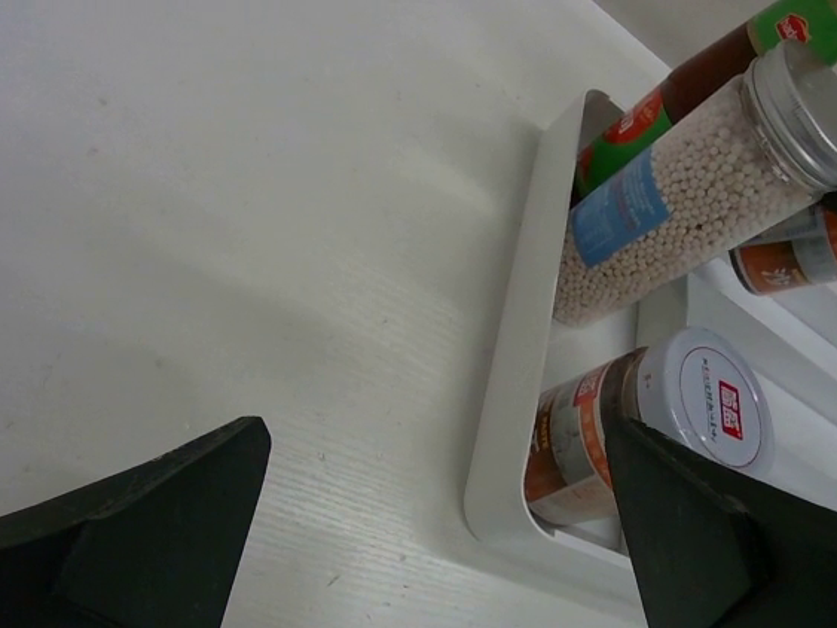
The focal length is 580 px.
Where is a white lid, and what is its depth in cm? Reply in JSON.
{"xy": [699, 393], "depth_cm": 20.0}
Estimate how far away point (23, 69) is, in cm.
21.4
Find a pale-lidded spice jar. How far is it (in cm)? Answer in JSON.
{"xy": [779, 137], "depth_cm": 20.4}
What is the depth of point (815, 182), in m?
0.210
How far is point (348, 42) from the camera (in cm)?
30.8
